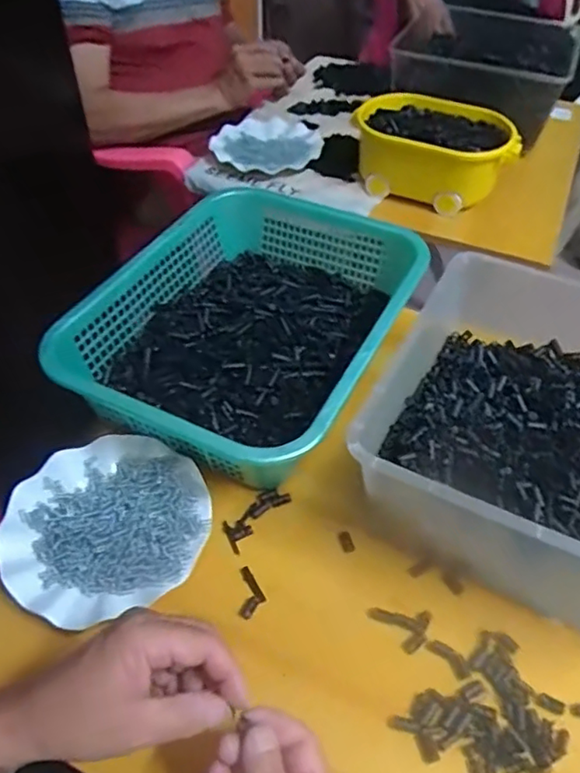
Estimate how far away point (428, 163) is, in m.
0.897
